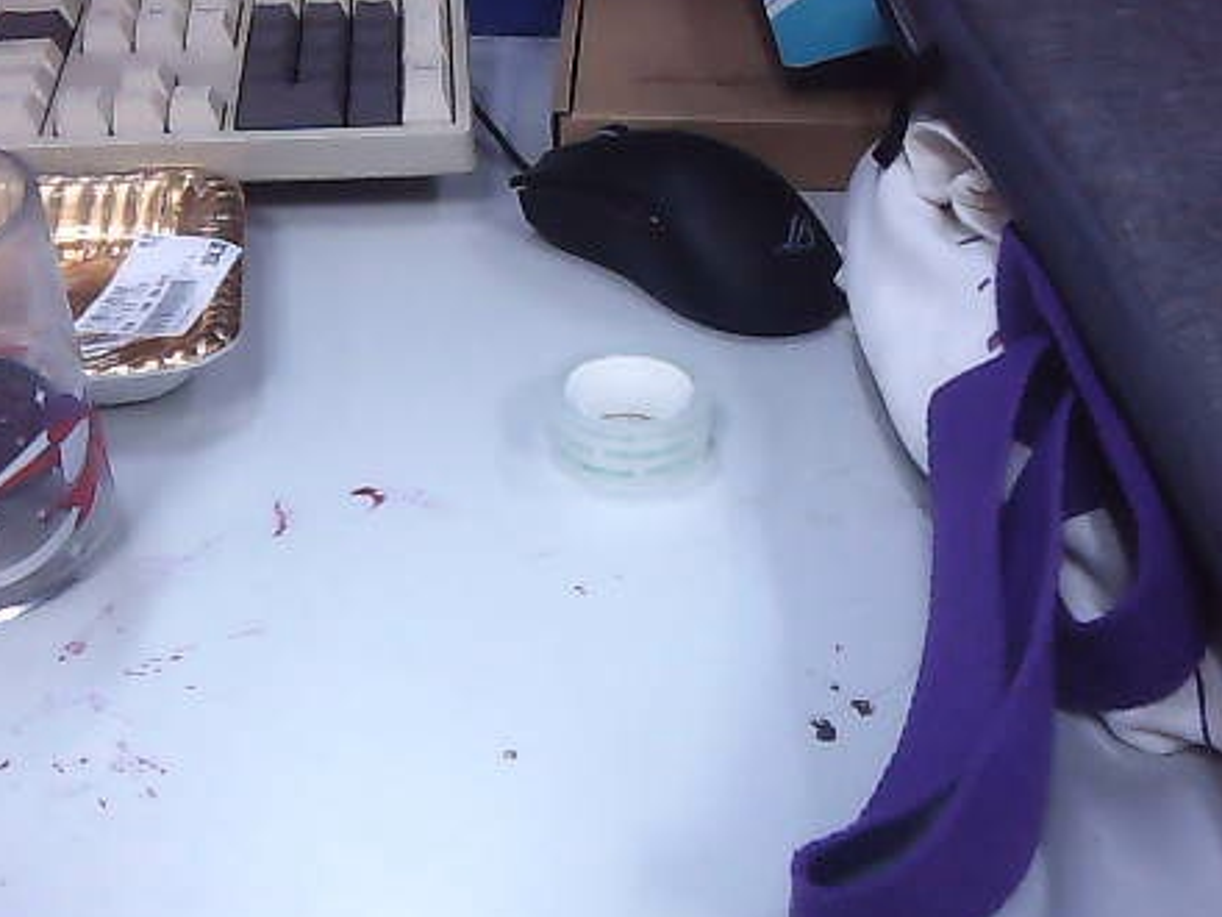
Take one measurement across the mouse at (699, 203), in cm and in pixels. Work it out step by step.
Real size ≈ 5.7 cm
Opposite edges: (649, 296), (732, 145)
Size in pixels = √((732 − 649)² + (296 − 145)²) = 172 px
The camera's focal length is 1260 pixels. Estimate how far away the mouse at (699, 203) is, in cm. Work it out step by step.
Depth = focal length × real size / size in pixels = 1260 × 5.7 / 172 = 41.8 cm
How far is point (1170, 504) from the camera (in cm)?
25.3
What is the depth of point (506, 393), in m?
0.382
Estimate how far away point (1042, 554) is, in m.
0.249
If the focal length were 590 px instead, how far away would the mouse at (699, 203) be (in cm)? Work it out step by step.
Depth = focal length × real size / size in pixels = 590 × 5.7 / 172 = 19.6 cm
